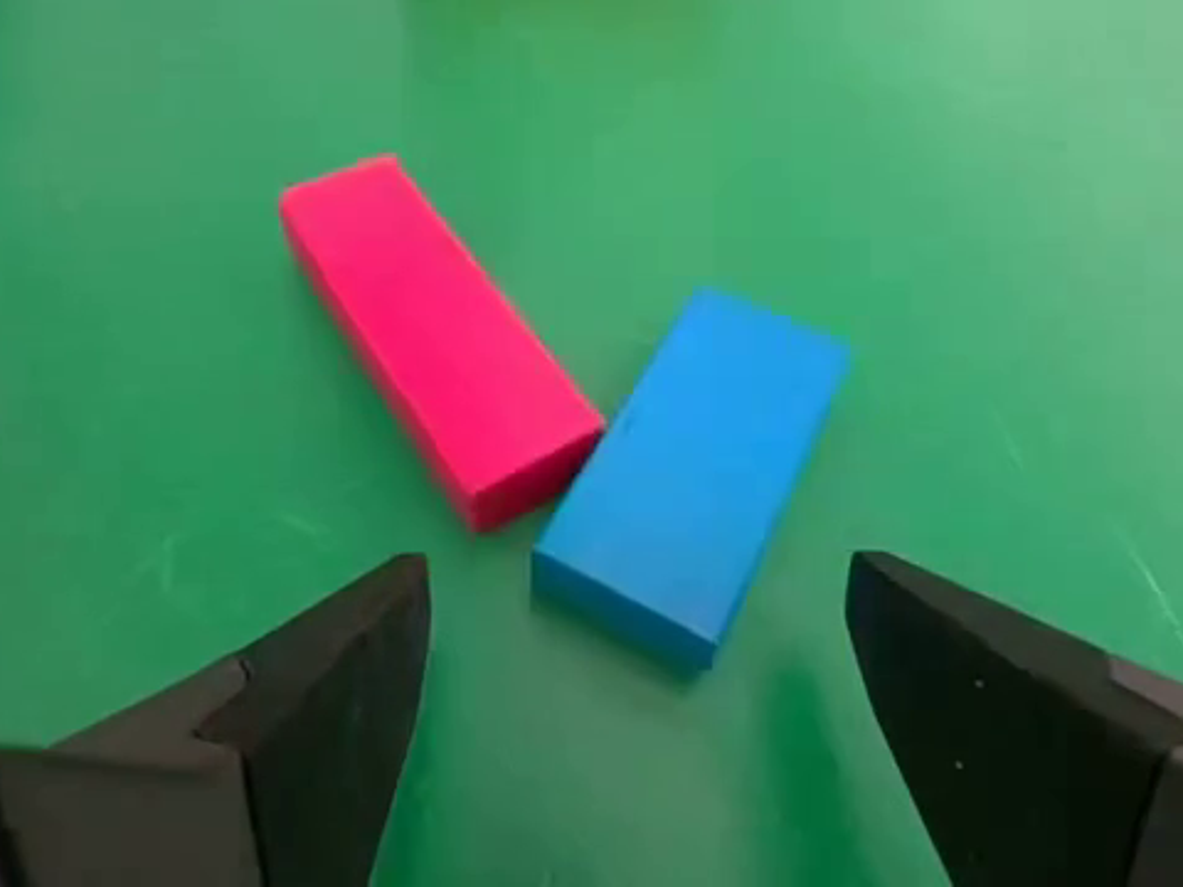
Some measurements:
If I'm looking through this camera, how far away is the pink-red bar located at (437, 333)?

roughly 13.5 cm

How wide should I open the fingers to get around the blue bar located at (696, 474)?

roughly 2.9 cm

